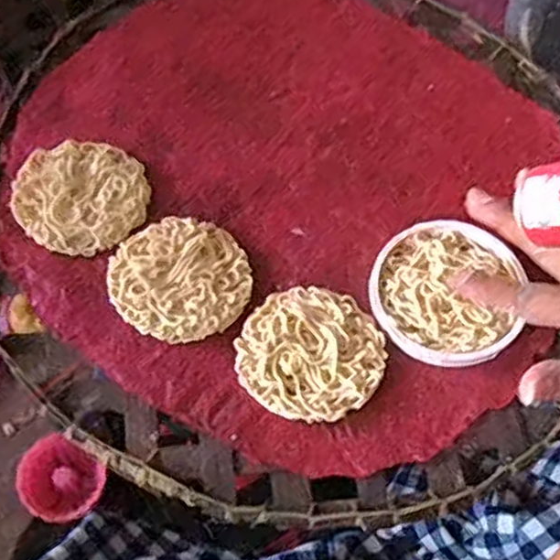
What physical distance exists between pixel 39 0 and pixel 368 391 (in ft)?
1.889

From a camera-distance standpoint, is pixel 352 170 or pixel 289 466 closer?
pixel 289 466

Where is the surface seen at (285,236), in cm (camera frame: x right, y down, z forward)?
(0.3, -2.6, 42.4)

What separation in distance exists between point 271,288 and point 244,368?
0.184 ft

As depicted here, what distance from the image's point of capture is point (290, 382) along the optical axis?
1.216 feet

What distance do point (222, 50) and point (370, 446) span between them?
276 mm

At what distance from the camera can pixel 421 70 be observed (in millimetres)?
483

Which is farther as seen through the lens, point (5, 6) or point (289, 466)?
point (5, 6)

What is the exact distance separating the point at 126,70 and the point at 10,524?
0.354 metres

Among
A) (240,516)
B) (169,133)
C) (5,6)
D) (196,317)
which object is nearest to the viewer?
(240,516)

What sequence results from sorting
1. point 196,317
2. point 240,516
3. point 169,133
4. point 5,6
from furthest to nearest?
1. point 5,6
2. point 169,133
3. point 196,317
4. point 240,516

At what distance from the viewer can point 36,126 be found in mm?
440

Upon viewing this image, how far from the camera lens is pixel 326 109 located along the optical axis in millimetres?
465

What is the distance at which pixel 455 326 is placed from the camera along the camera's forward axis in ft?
1.279

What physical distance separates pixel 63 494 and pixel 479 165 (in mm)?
377

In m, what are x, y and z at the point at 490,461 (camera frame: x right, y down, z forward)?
(0.109, 0.094, 0.364)

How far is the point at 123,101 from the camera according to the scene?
1.480 feet

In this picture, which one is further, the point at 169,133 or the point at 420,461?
the point at 169,133

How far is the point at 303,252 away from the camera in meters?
0.419

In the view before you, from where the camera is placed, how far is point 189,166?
44.0cm

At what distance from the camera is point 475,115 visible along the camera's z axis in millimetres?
465

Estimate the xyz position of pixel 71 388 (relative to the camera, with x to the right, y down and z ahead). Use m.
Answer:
(-0.109, 0.057, 0.367)

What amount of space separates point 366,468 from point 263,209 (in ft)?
0.547
